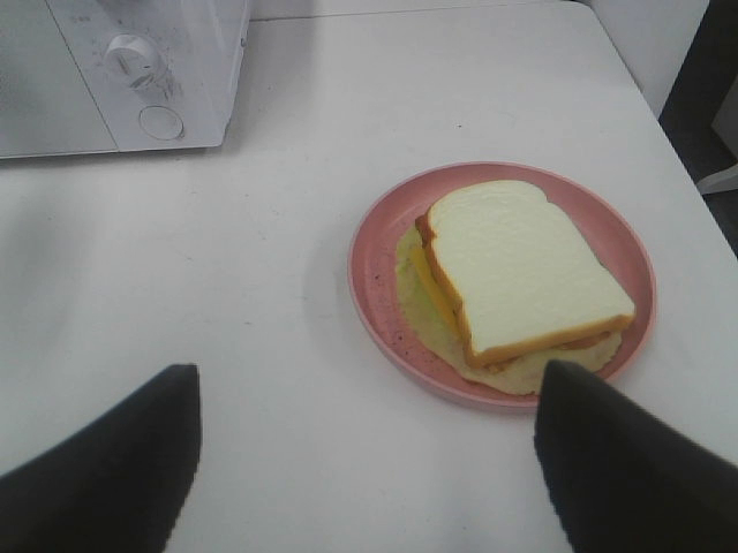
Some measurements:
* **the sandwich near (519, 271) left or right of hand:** right
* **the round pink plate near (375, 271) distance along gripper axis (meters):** 0.299
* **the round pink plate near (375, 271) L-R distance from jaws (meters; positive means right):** 0.011
